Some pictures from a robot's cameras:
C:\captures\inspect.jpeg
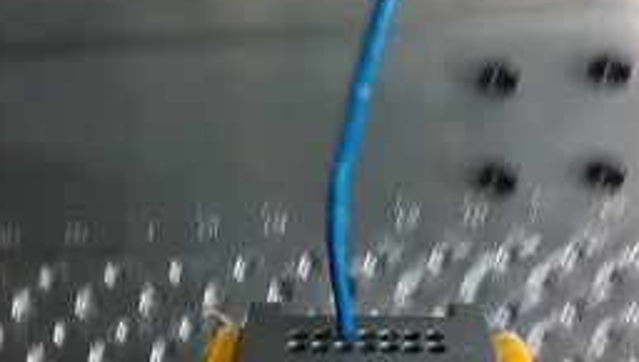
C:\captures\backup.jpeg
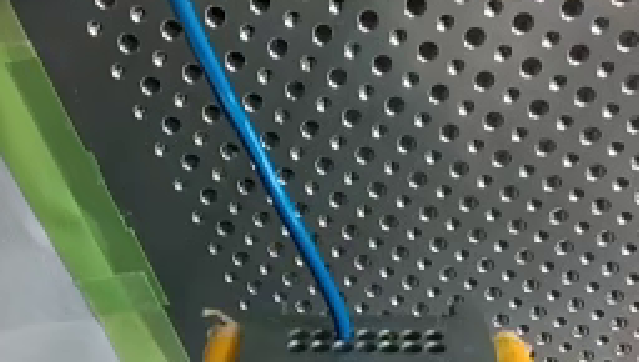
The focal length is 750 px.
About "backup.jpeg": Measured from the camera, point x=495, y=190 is 0.358 m away.
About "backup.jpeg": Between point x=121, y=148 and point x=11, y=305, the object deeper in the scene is point x=11, y=305.
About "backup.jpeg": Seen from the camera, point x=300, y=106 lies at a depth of 0.340 m.
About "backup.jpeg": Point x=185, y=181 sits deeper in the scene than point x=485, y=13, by 0.057 m.
